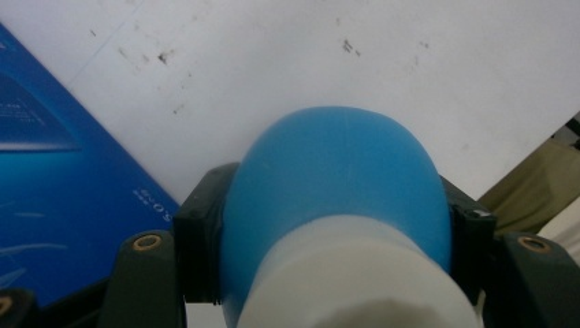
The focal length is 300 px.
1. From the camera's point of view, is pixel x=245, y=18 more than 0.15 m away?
yes
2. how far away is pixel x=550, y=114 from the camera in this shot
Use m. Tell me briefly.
It's roughly 0.232 m from the lens.
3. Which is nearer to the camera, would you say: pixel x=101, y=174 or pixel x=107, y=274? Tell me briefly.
Pretty sure it's pixel x=107, y=274.
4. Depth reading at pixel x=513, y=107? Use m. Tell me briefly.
Roughly 0.232 m.
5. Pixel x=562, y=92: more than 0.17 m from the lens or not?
yes
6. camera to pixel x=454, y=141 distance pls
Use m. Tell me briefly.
Pixel x=454, y=141 sits about 0.236 m away.
